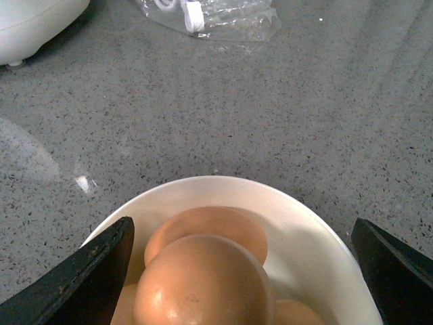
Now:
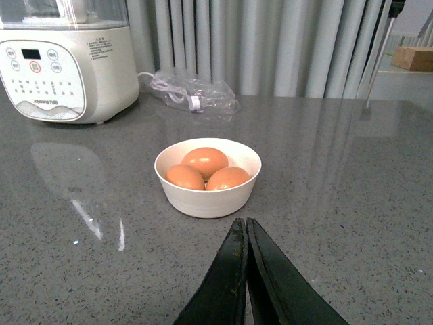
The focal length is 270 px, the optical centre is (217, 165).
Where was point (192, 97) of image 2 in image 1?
[189, 6]
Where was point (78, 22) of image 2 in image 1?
out of view
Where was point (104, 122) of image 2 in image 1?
[25, 63]
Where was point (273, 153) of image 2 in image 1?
[354, 164]
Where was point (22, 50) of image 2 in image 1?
out of view
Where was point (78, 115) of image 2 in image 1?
out of view
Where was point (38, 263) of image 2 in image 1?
out of view
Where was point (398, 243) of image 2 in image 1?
out of view
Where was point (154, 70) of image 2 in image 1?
out of view
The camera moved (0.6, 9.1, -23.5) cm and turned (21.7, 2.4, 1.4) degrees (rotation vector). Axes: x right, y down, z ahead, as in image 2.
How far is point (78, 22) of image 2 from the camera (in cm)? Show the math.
Same point in image 1: out of view, so can't triangulate
Depth ≈ 43.4 cm
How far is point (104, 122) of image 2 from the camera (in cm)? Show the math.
Same point in image 1: (25, 63)
Lens distortion: small
With the camera's turn undone = (25, 63) rotated by (-21.7, -2.4, -1.4) degrees = (19, 173)
Parallax in x = 19 - 104 = -85 px
Pixels from centre = 19 - 217 = -198 px
Depth = (focal length × move right - pixels from centre × move ahead) / parallax = (270 × 0.6 - (-198) × (-23.5)) / (-85) = (162 - 4653) / (-85) = -4491 / (-85) = 52.8 cm
